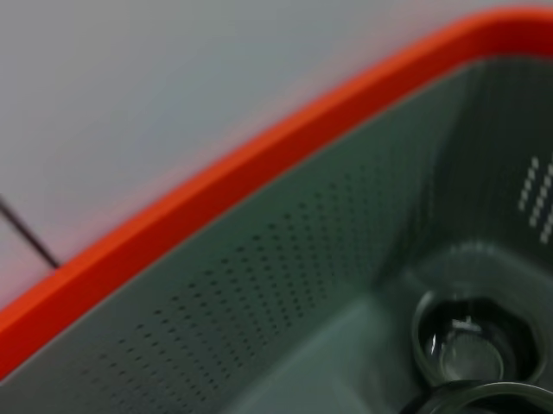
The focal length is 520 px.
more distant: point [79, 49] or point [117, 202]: point [117, 202]
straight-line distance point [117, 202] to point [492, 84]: 20.5 centimetres
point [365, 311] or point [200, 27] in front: point [200, 27]
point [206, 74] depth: 21.1 centimetres
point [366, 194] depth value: 30.0 centimetres
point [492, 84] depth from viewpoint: 28.6 centimetres
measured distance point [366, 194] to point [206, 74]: 12.9 centimetres
